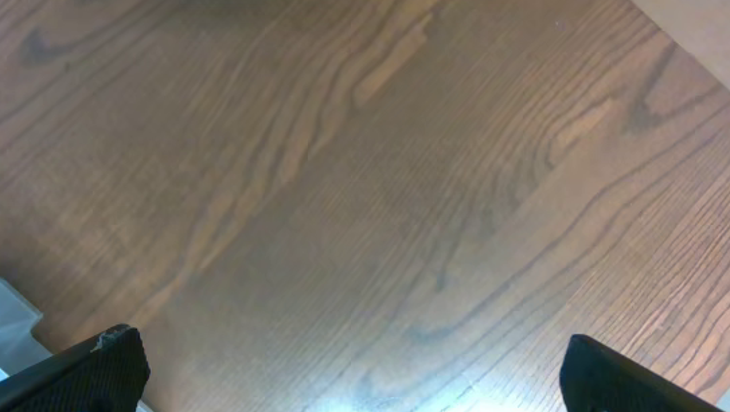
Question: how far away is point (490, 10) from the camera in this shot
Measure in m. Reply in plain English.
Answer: The depth is 0.447 meters.

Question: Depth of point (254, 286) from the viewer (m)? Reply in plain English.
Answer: About 0.414 meters from the camera.

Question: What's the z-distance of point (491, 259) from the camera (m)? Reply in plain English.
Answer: 0.431 meters, roughly.

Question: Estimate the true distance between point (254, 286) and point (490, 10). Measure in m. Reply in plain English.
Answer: 0.362 meters

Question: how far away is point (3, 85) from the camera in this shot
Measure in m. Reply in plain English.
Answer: The depth is 0.411 meters.

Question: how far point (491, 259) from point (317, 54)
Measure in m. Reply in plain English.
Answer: It comes to 0.264 meters.

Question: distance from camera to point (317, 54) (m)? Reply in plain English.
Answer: Looks like 0.433 meters.

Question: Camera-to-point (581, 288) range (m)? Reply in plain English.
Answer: About 0.434 meters.

